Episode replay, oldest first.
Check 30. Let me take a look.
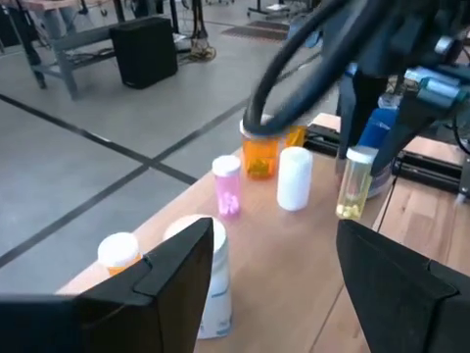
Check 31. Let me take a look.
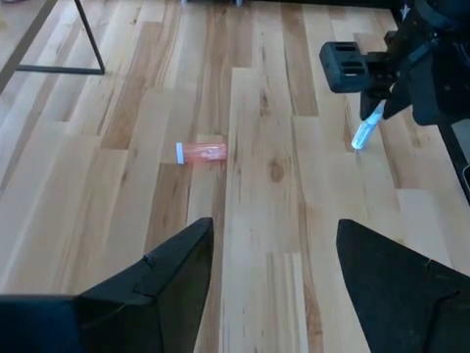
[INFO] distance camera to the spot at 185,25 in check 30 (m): 4.17
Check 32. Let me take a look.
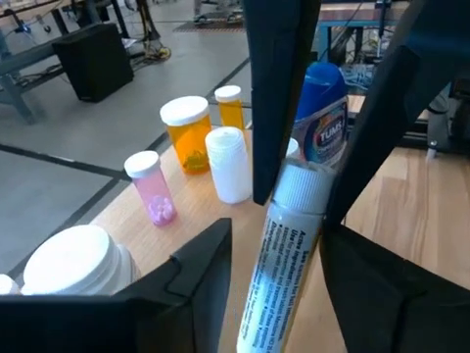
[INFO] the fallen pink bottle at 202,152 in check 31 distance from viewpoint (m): 0.43
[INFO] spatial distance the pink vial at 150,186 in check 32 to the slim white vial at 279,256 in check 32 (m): 0.17
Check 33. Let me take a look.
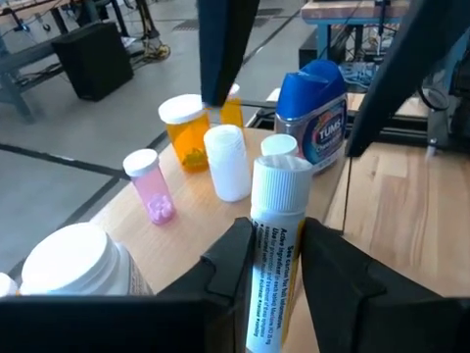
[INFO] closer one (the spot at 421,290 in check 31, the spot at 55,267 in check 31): spot at 421,290 in check 31
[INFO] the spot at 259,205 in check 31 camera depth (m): 0.39
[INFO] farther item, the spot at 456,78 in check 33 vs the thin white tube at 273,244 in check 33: spot at 456,78 in check 33
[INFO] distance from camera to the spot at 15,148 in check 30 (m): 2.35
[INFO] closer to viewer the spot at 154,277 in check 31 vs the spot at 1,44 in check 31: spot at 154,277 in check 31
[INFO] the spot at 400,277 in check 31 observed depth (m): 0.07
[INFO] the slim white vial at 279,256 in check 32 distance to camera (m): 0.10
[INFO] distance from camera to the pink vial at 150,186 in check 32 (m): 0.25
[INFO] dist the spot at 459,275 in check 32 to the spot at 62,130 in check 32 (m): 2.86
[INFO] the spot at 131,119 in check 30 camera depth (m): 2.63
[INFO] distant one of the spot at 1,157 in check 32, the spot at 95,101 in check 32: spot at 95,101 in check 32
